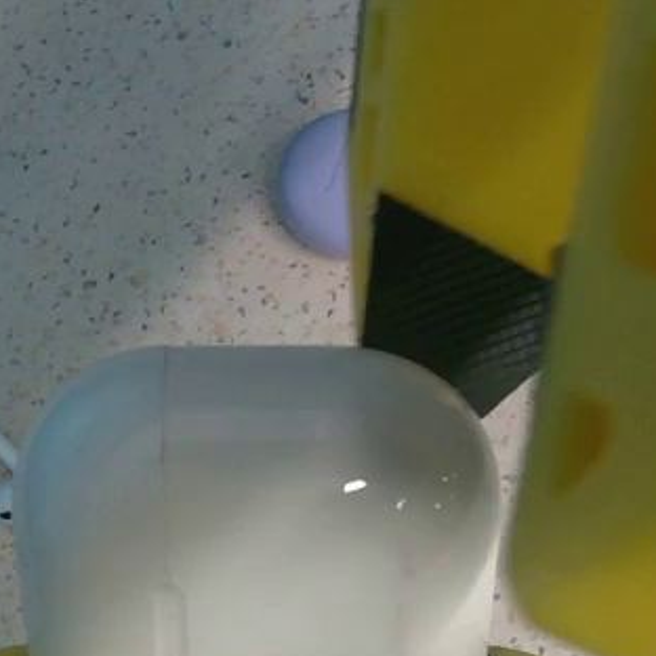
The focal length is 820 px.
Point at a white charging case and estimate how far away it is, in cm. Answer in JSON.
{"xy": [259, 528], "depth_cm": 6.6}
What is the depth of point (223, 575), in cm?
6.6
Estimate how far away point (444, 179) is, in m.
0.086
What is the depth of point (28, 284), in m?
0.278
